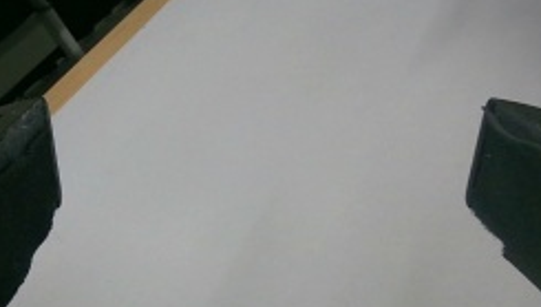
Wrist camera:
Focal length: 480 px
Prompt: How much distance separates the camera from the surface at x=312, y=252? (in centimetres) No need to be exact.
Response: 24 cm

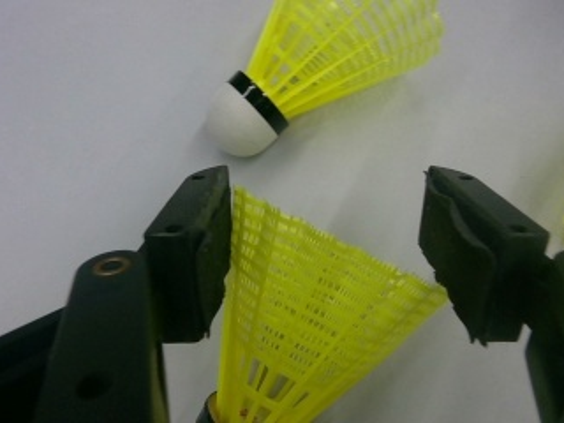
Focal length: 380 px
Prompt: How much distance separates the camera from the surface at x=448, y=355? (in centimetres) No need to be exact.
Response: 12 cm

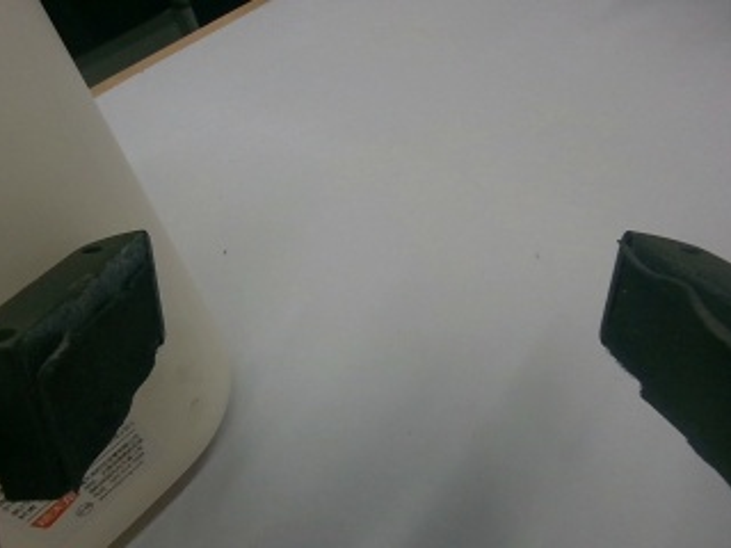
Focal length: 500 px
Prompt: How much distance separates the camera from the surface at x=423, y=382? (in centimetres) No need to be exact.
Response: 15 cm

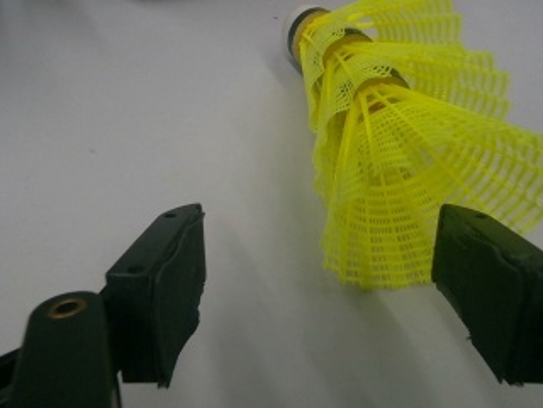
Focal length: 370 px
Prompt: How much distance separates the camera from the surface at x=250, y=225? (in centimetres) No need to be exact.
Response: 13 cm

